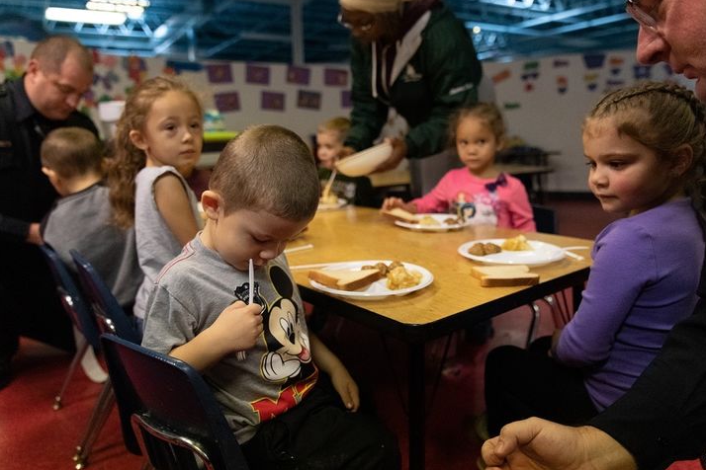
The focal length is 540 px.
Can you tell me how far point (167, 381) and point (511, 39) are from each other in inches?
606

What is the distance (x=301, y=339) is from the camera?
4.01 feet

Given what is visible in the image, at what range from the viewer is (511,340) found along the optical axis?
9.12 feet

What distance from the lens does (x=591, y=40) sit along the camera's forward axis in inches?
575

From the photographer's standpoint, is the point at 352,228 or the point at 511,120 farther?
the point at 511,120

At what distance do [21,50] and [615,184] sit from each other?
4377mm

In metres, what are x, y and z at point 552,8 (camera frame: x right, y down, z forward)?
(3.91, -4.46, 10.47)

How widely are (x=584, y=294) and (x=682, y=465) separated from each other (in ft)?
3.08

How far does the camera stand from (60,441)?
6.68 feet

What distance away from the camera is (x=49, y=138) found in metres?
2.23

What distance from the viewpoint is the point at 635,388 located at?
0.88 metres

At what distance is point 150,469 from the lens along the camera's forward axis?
133 centimetres

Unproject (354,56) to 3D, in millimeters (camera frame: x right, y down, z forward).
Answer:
(8, -955, 2873)

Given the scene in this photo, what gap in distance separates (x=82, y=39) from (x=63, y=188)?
11.9 meters

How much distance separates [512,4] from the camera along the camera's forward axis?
30.8 feet

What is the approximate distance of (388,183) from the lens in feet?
12.8

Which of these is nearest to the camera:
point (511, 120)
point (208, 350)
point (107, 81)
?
point (208, 350)

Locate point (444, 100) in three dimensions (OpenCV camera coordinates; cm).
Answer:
(44, -65, 257)

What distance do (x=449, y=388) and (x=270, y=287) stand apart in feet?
4.44

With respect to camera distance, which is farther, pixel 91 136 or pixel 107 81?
pixel 107 81

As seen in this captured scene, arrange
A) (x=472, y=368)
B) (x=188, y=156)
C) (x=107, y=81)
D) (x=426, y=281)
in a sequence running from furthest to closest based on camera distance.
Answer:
(x=107, y=81) → (x=472, y=368) → (x=188, y=156) → (x=426, y=281)

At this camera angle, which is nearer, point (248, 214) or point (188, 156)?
point (248, 214)

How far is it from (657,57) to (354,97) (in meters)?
2.23
